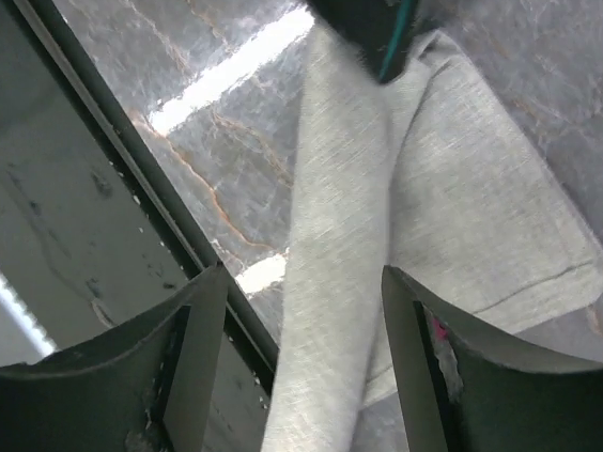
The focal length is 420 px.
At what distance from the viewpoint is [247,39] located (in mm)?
211

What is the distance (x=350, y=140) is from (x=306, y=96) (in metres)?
0.03

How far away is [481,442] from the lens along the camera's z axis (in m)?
0.07

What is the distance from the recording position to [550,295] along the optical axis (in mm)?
222

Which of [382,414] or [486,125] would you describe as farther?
[382,414]

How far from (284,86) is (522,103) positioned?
0.385 feet

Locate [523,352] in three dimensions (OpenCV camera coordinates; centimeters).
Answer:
(4.0, 2.3, 7.4)

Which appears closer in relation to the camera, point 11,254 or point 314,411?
point 314,411

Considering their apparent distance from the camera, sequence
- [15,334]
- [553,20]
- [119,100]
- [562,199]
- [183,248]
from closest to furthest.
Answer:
1. [553,20]
2. [562,199]
3. [119,100]
4. [183,248]
5. [15,334]

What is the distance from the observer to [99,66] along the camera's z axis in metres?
0.23

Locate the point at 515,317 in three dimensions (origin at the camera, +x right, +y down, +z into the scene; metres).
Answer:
(0.118, 0.051, 0.228)

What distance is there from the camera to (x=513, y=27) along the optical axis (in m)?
0.19

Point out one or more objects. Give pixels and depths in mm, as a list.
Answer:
- napkin [333, 312]: 206 mm
- black rail [127, 159]: 242 mm

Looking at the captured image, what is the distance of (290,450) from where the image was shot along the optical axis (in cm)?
22.6

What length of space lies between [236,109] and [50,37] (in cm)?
11.2

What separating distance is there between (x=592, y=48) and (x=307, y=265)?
0.17m

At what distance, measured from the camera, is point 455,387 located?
7.7 centimetres

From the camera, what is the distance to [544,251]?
0.708 feet
